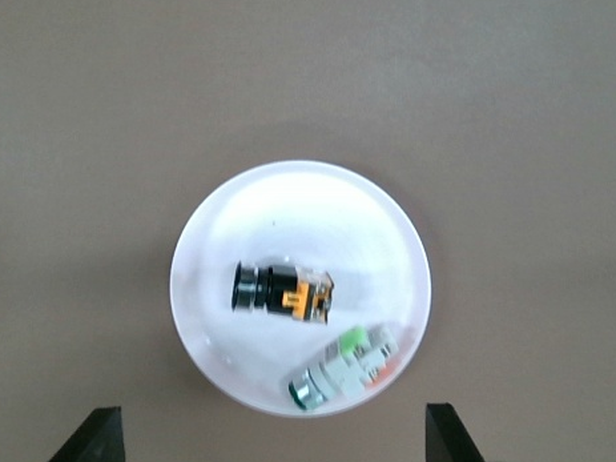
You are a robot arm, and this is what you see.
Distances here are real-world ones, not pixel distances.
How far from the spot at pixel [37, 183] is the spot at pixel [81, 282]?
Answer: I get 0.08 metres.
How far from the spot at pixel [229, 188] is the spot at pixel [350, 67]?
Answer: I get 0.12 metres.
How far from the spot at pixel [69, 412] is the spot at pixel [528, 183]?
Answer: I get 0.39 metres.
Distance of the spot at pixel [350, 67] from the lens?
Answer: Maybe 0.35 metres.
